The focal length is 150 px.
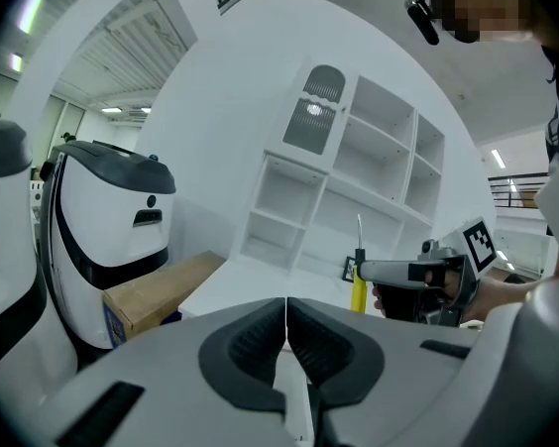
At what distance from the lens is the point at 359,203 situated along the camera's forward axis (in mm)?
897

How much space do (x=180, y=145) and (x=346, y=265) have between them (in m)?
1.419

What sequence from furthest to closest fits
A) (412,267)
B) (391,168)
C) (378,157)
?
(378,157)
(391,168)
(412,267)

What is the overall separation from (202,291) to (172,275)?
0.229 m

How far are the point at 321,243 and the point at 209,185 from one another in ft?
2.657

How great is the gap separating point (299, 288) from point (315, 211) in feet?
1.159

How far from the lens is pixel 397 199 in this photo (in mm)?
659

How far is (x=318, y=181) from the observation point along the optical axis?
736 millimetres

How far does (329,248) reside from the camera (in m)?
0.920

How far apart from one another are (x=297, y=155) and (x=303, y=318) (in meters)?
0.643

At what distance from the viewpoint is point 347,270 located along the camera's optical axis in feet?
2.962

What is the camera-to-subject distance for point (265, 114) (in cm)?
88.0

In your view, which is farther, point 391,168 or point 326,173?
point 391,168

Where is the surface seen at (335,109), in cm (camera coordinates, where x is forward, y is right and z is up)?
(59.9, 26.6, 55.7)

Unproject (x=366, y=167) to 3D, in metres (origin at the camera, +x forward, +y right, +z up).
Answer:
(0.868, 0.568, 0.370)

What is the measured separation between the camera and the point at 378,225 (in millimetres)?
907

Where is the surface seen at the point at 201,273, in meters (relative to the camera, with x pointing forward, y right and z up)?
(0.624, -0.355, -0.224)

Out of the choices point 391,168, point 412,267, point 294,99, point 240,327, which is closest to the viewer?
point 240,327

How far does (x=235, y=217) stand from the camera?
0.924m

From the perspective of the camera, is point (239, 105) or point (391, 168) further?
point (239, 105)

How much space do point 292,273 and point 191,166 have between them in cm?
93.7

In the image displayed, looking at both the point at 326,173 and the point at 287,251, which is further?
the point at 287,251

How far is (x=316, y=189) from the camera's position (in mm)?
746
